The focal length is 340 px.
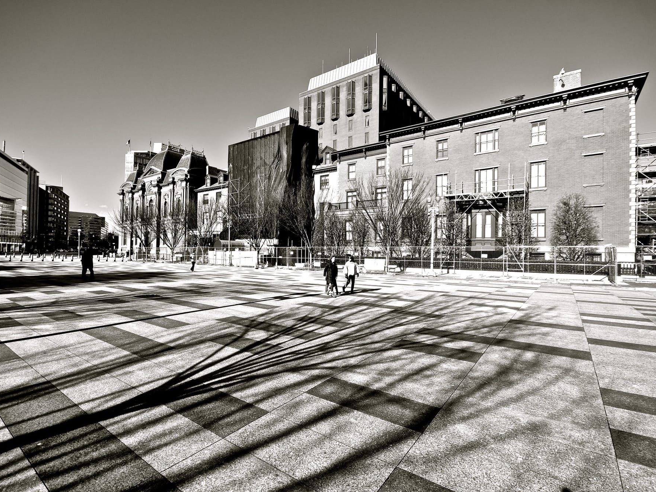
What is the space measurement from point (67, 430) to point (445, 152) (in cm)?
3833

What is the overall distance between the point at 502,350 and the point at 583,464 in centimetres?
361

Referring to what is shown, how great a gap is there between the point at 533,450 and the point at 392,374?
2.17 metres

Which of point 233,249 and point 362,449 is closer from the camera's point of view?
point 362,449

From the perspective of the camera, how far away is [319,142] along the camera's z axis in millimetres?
62249

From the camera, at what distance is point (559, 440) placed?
335 centimetres

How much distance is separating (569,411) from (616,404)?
76 cm

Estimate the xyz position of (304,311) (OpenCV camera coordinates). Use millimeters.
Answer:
(-701, 1949, 10240)

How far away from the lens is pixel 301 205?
39485 mm

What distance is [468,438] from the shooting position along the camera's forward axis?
3.37 meters

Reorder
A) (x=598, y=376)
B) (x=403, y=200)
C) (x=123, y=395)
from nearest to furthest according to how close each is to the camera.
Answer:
(x=123, y=395), (x=598, y=376), (x=403, y=200)

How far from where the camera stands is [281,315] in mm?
9415

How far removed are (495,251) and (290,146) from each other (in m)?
28.8

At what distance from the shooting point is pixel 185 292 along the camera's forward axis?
14296mm

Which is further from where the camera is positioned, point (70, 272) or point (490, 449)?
point (70, 272)

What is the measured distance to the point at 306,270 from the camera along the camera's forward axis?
3323 centimetres

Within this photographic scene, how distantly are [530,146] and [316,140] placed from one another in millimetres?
28139

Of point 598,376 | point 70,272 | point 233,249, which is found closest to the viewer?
point 598,376

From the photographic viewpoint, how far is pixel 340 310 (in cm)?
1046

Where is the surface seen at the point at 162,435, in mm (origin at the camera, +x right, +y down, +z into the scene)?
(-1644, 1872, 3382)

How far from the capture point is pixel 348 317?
941cm

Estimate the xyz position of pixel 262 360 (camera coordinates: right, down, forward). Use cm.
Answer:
(-109, 190, 568)

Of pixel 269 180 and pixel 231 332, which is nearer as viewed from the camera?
pixel 231 332
